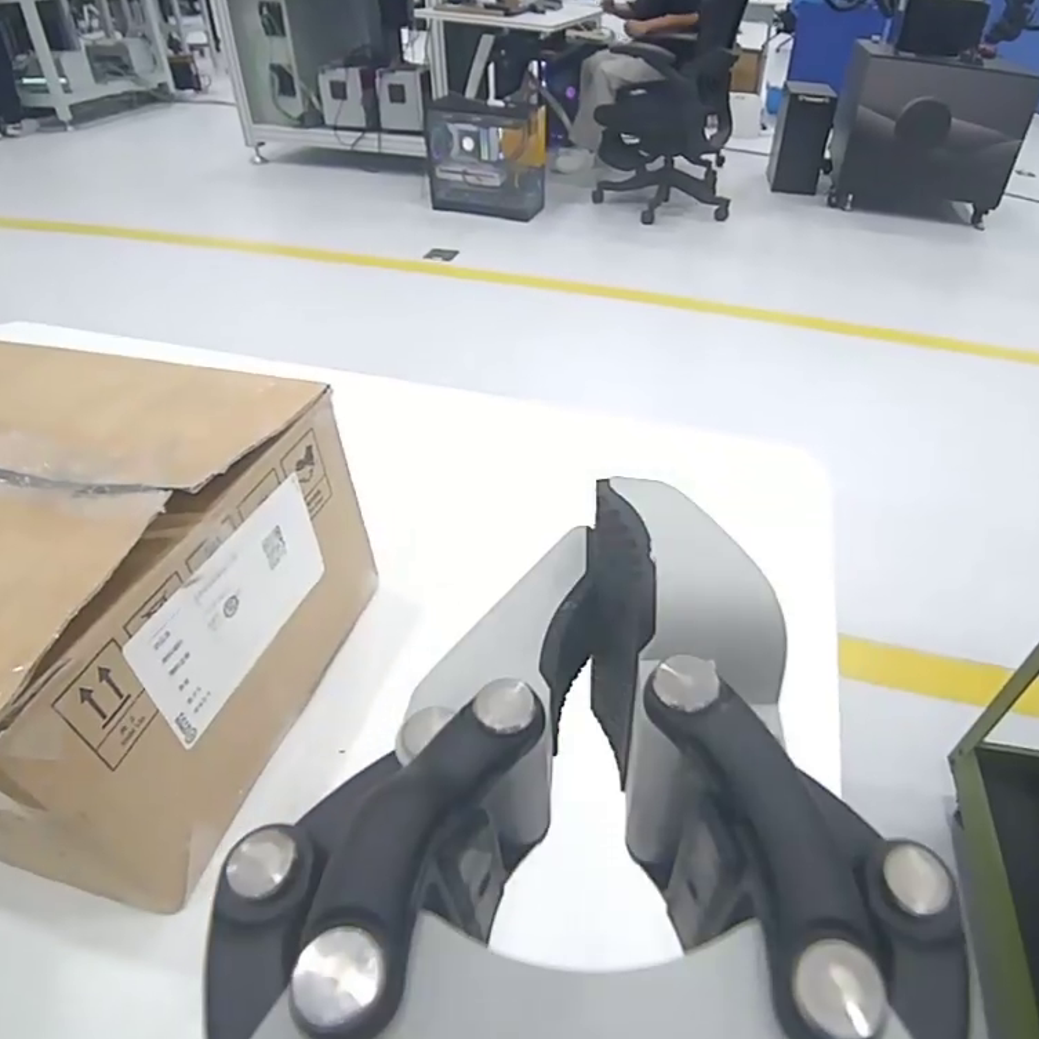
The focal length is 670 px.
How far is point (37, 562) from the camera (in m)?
0.270
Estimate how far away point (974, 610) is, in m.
1.317
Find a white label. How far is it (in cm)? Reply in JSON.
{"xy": [191, 656], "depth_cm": 30.9}
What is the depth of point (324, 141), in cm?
315.7
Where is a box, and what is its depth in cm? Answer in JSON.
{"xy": [50, 600], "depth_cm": 25.3}
